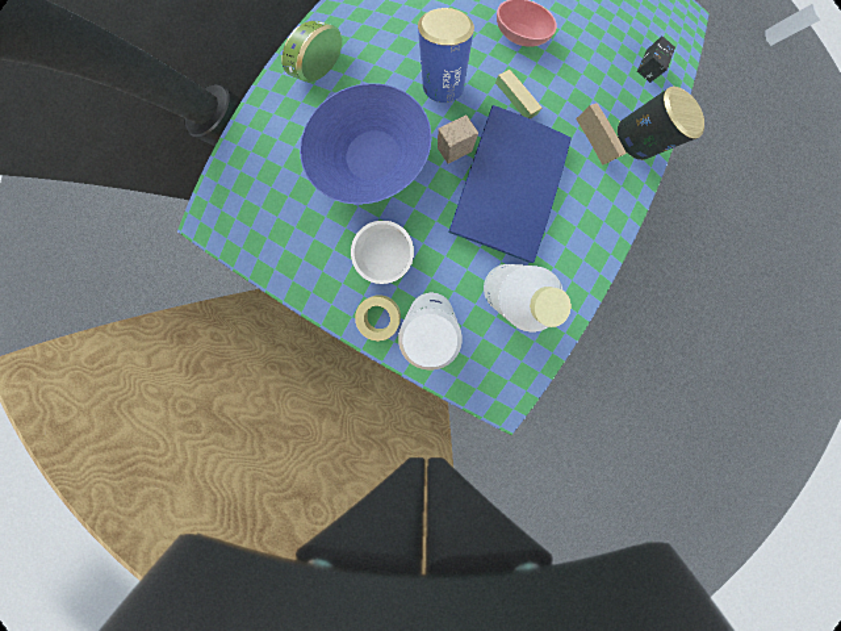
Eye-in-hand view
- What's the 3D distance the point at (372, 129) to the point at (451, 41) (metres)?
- 0.16 m
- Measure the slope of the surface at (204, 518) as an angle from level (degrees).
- 90°
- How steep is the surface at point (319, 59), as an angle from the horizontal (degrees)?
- 90°
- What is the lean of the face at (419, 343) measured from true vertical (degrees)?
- 90°
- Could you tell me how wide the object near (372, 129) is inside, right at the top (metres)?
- 0.14 m
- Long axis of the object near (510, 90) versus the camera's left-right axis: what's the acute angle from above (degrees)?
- 55°
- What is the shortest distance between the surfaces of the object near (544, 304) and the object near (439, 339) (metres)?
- 0.04 m
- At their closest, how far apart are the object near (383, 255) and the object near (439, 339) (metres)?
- 0.03 m
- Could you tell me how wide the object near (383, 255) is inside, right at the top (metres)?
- 0.06 m
